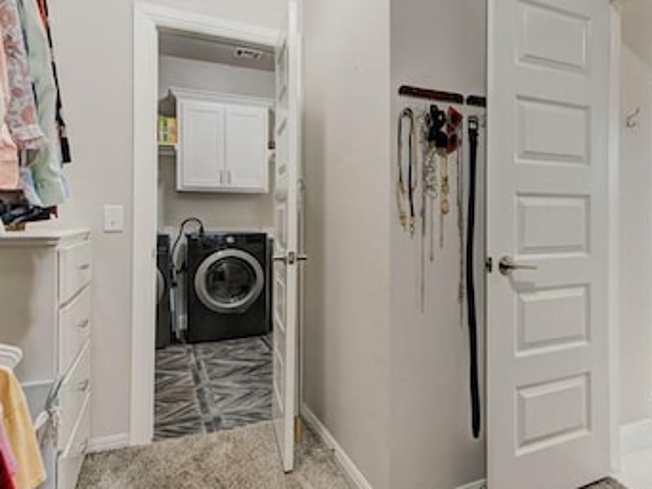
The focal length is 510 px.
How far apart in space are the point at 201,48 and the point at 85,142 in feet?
8.37

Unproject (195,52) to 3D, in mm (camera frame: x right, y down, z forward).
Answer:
(-1135, -1776, 5052)

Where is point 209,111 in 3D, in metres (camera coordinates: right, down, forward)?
(-1.02, -1.24, 5.06)

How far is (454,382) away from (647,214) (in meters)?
1.30

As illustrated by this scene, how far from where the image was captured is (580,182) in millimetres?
1881

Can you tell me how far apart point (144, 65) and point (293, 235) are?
1.22m

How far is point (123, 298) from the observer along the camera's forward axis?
9.01ft

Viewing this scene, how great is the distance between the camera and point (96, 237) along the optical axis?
8.90 ft

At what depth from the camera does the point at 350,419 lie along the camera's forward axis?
2.20 metres

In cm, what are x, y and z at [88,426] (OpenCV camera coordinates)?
(-103, 83, 261)

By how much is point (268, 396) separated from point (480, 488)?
68.6 inches

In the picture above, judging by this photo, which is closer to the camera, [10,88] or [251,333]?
[10,88]

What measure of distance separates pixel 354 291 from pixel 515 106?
977mm

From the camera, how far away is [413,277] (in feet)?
6.04

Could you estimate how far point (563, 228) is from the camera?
6.09 feet

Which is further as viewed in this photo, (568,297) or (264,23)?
(264,23)

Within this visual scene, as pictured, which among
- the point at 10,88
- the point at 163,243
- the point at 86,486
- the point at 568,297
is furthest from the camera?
the point at 163,243

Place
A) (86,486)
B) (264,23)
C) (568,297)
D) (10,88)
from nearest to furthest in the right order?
(10,88) < (568,297) < (86,486) < (264,23)

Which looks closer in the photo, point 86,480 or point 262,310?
point 86,480

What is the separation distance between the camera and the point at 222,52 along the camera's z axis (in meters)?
4.95

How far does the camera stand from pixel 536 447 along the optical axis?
1830 millimetres

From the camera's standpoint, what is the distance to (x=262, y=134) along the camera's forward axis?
522 cm

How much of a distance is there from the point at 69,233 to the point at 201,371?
2226 millimetres
